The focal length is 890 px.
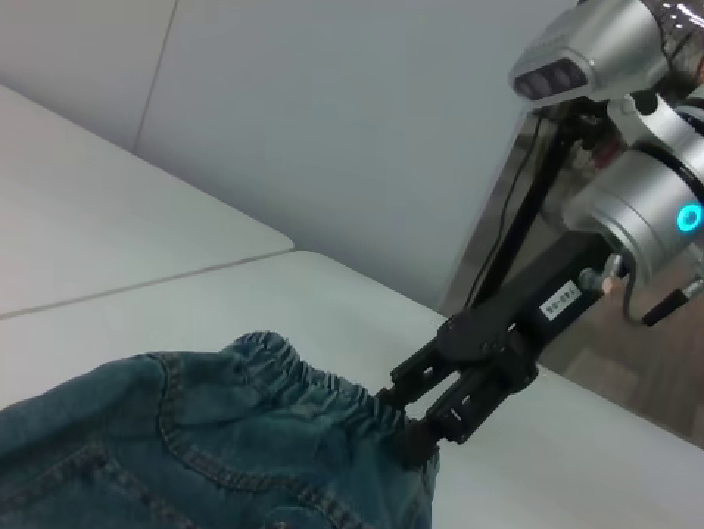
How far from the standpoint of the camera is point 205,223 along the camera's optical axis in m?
0.816

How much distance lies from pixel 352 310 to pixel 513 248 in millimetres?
956

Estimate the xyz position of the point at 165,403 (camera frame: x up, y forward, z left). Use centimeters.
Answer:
(-6.6, 42.5, 8.9)

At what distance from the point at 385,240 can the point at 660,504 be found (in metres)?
0.355

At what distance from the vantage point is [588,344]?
2.865 m

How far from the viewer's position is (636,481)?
63.7 centimetres

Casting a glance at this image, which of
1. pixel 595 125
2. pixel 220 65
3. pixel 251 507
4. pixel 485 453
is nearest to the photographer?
pixel 251 507

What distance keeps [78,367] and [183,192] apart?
41.5 centimetres

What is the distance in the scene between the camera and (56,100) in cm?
99.0

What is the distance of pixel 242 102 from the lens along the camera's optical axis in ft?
2.961

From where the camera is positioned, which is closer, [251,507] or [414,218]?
[251,507]

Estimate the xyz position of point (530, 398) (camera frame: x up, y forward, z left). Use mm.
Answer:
(-105, 711, -140)

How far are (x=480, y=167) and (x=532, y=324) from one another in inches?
15.46

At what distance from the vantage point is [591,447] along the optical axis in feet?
2.181

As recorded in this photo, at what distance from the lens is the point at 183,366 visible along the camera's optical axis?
1.429ft

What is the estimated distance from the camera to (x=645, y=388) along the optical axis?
2.643 metres
